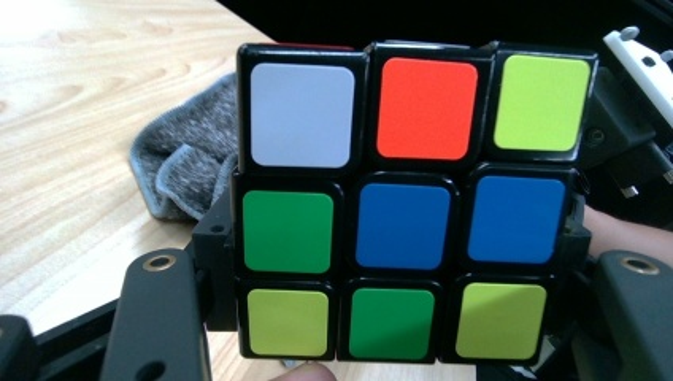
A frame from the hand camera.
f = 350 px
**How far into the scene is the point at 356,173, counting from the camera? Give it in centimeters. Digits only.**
6.8

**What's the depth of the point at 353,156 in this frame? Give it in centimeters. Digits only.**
6.5

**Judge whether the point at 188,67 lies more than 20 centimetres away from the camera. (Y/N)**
Y

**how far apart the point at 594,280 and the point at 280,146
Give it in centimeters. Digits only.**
6.8

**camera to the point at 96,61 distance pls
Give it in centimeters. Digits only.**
28.0

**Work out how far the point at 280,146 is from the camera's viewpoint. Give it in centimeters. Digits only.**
6.5

